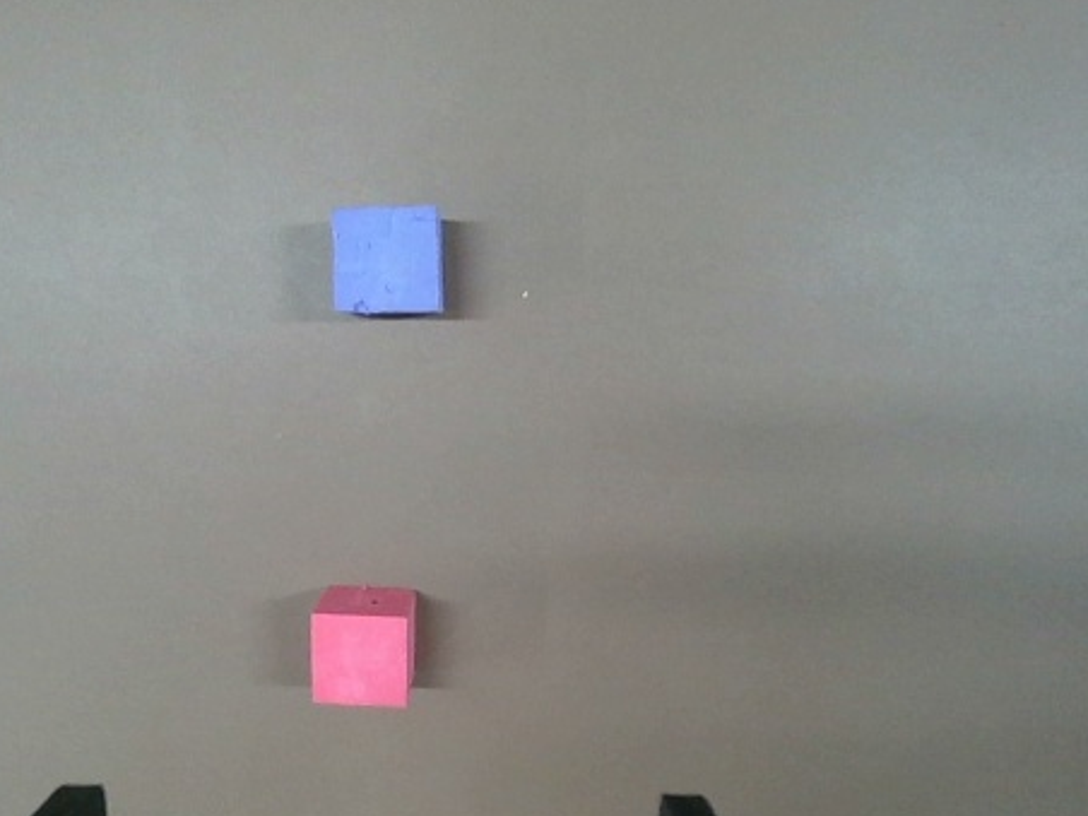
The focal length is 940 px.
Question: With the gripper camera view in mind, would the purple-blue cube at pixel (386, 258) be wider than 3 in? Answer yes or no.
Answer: No.

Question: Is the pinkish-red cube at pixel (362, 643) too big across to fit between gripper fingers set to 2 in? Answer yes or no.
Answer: Yes.

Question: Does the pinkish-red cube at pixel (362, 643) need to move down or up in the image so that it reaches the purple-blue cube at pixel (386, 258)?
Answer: Up.

